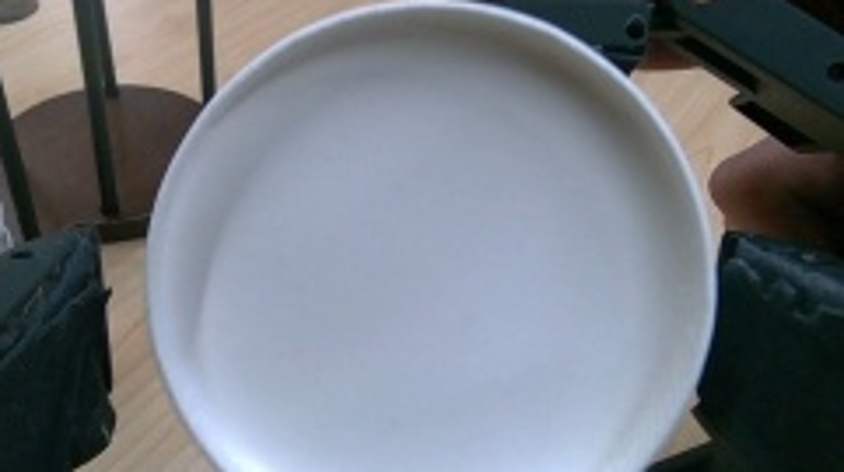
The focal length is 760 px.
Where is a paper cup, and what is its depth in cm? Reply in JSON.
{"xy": [436, 284], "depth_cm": 7.4}
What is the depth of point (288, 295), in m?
0.076
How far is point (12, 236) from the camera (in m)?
0.287
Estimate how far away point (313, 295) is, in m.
0.075
